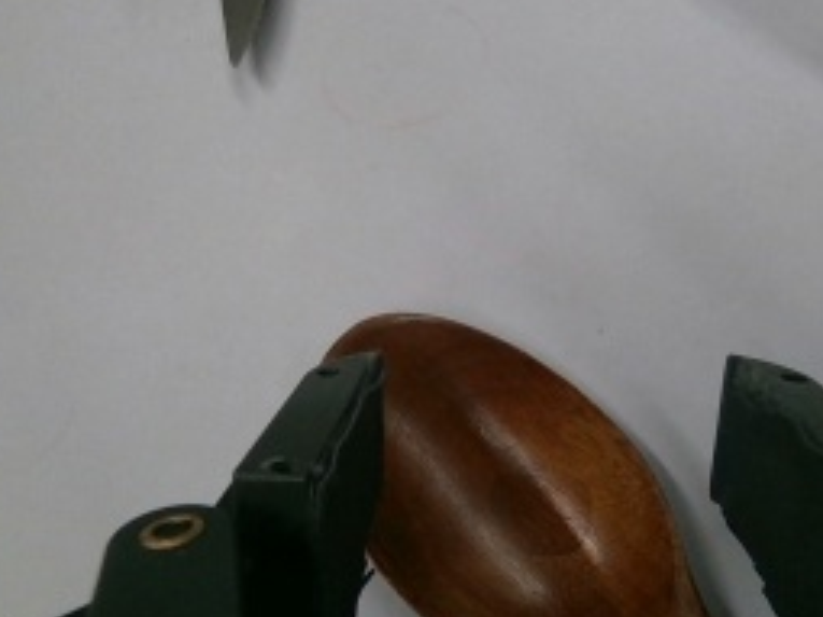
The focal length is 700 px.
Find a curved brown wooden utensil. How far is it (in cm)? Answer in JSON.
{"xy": [524, 544], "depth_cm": 8.6}
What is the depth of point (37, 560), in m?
0.125
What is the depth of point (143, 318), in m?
0.143
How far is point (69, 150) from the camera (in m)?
0.167
